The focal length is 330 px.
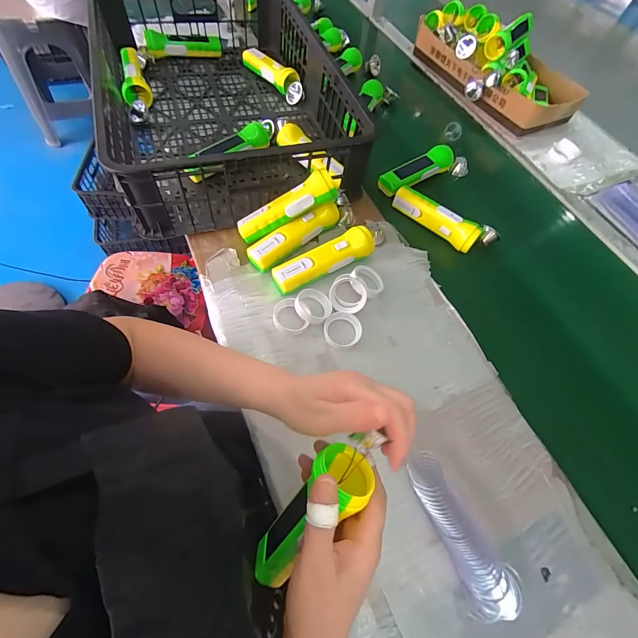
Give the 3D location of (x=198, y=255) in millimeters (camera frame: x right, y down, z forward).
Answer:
(-182, -97, 491)

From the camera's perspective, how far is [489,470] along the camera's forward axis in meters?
0.408

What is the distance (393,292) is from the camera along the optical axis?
51.1 centimetres

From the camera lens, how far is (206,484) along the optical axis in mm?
257

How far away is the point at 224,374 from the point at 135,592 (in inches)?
6.78

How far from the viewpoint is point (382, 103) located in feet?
2.387

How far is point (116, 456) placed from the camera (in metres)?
0.208

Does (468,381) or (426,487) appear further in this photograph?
(468,381)

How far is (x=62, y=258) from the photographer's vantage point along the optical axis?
1.386 m

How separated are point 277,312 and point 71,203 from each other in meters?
1.342

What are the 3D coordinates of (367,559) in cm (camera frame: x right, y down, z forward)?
(3.5, 17.6, 25.1)

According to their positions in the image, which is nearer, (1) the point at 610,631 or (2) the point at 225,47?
(1) the point at 610,631

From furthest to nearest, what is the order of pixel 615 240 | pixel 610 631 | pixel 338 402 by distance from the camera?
1. pixel 615 240
2. pixel 610 631
3. pixel 338 402

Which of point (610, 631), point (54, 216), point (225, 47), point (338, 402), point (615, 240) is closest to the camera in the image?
point (338, 402)

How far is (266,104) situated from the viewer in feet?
2.152

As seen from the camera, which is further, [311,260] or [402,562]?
[311,260]

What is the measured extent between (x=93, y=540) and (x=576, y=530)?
47.6 cm

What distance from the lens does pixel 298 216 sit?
0.497 meters

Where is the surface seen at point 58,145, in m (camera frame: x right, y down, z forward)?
(-0.955, -0.639, 1.164)

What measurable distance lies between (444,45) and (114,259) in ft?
2.780

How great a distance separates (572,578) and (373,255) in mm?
452

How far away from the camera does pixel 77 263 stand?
1.403m

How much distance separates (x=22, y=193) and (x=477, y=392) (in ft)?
5.561
